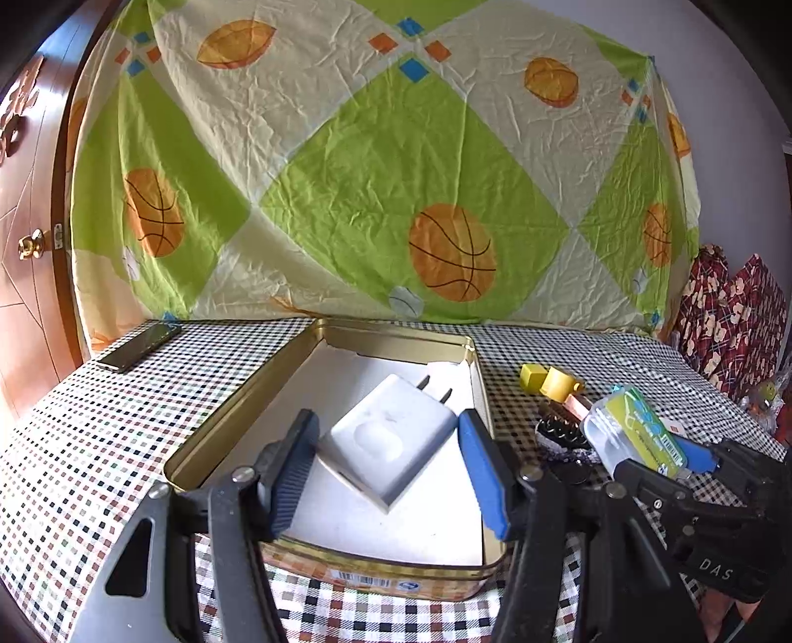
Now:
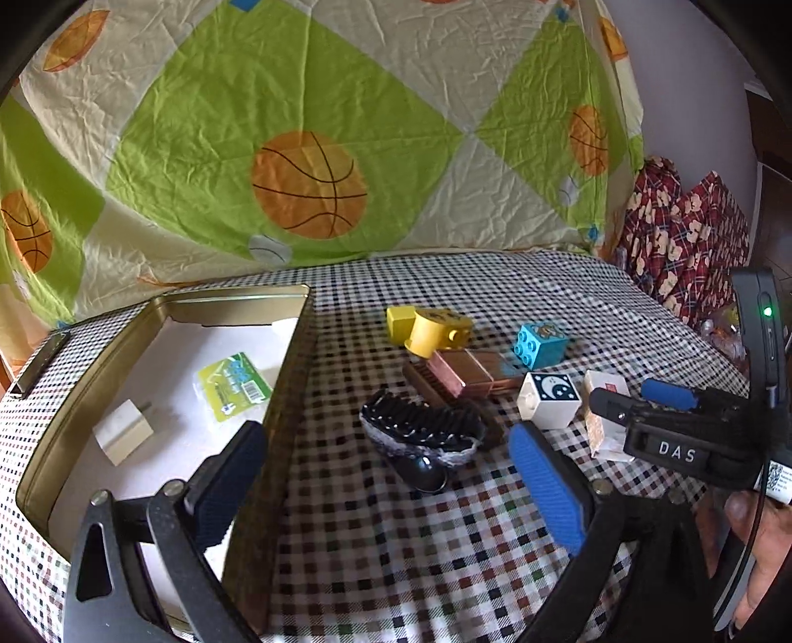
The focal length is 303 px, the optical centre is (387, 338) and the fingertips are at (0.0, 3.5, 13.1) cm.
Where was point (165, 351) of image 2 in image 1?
[321, 370]
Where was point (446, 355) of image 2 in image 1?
[578, 399]
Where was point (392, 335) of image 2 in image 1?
[527, 384]
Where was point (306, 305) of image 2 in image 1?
[470, 353]
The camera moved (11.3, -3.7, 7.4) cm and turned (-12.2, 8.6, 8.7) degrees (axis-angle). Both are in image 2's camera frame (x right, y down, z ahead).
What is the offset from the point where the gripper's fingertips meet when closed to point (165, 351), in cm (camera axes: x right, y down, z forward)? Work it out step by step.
In image 1: (321, 370)
Lens distortion: too large to triangulate
Depth ≈ 25.5 cm
Right of the camera ≈ -23.3 cm
Down from the camera ≈ 1.4 cm
From the fingertips = (right, down, depth) - fingertips = (-23.3, 1.4, 25.5) - (0.0, 3.5, 13.1) = (-23.3, -2.1, 12.4) cm
If I closed now, would that point be between the fingertips? no
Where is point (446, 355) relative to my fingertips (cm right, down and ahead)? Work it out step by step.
In image 1: (578, 399)
Lens distortion: too large to triangulate
Depth ≈ 21.7 cm
Right of the camera = (x - centre x) × depth / focal length = (446 - 387) × 21.7 / 303 = 4.2 cm
Down from the camera = (y - centre y) × depth / focal length = (355 - 338) × 21.7 / 303 = 1.2 cm
From the fingertips = (right, down, depth) - fingertips = (4.2, 1.2, 21.7) - (0.0, 3.5, 13.1) = (4.2, -2.3, 8.6) cm
If I closed now, would that point be between the fingertips? no
